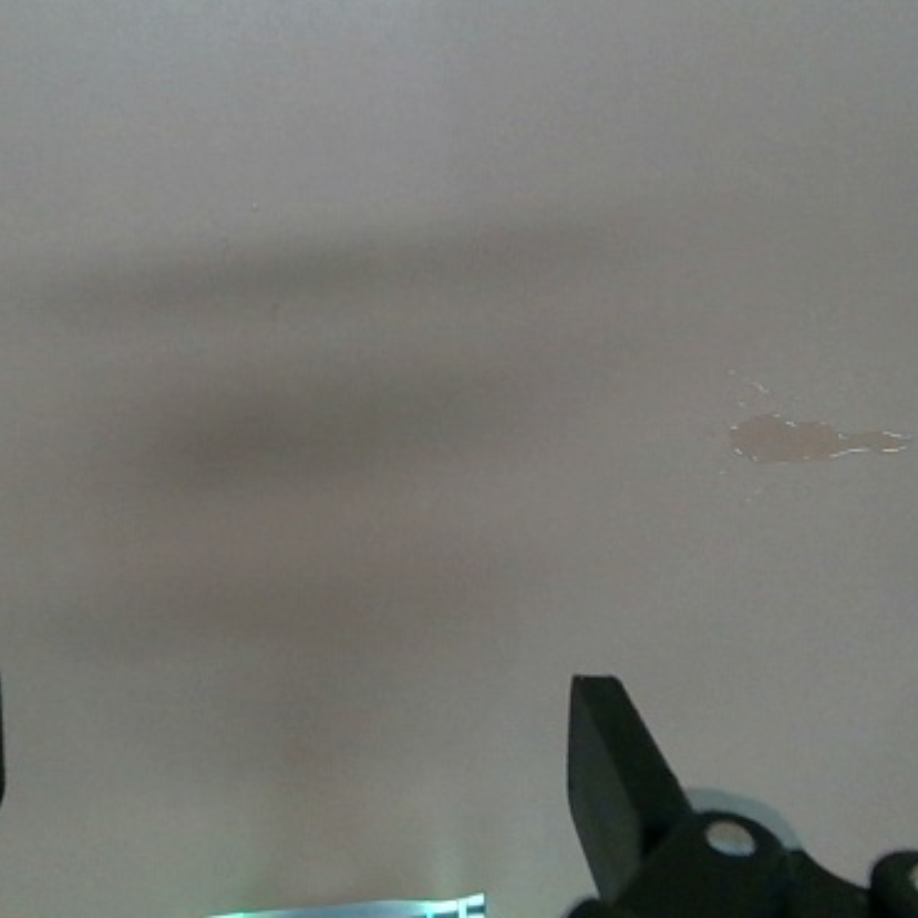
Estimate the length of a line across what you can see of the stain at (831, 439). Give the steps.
Actual size: about 11.1 cm
Edges: (730, 439), (906, 439)
Size in the image = 906 - 730 = 176 px
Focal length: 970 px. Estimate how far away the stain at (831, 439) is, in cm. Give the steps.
Distance = focal length * actual size / size in the image = 970 * 11.1 / 176 = 61.2 cm
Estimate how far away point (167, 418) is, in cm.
55.8
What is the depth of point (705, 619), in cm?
61.4
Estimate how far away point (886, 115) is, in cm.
52.8
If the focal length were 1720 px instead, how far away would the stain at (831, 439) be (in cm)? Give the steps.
Distance = focal length * actual size / size in the image = 1720 * 11.1 / 176 = 108.5 cm
